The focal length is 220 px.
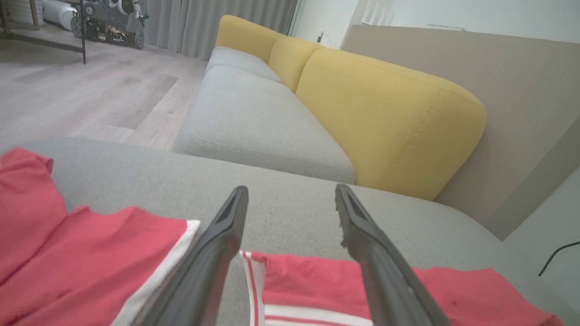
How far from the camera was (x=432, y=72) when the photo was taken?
951 mm

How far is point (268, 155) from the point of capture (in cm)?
61.6

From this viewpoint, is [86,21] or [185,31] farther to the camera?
[185,31]

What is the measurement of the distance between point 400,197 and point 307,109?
76.7 centimetres

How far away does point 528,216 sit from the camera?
768 millimetres

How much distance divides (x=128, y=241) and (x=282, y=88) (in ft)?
4.209

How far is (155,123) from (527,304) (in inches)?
58.61

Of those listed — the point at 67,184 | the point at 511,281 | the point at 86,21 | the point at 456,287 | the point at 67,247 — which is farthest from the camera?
the point at 86,21

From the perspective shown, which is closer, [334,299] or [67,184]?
[334,299]

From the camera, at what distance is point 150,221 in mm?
245

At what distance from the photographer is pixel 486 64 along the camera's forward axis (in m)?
0.748

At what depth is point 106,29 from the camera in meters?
2.267

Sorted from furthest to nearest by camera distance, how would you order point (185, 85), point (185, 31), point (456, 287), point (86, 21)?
point (185, 31) → point (86, 21) → point (185, 85) → point (456, 287)

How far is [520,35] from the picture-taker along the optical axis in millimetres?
860

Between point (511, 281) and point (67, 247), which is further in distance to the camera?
point (511, 281)

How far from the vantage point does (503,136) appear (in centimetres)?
67.5

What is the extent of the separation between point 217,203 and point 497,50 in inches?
40.19

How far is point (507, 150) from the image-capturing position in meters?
0.660

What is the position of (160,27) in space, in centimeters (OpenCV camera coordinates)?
(-172.9, -194.5, 286.3)

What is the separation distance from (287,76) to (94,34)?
2.225 meters

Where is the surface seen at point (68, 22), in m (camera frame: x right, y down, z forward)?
(-2.301, -1.566, 2.126)

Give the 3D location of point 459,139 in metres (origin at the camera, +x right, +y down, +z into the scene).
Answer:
(0.522, -0.104, 0.669)

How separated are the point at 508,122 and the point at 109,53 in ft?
9.586
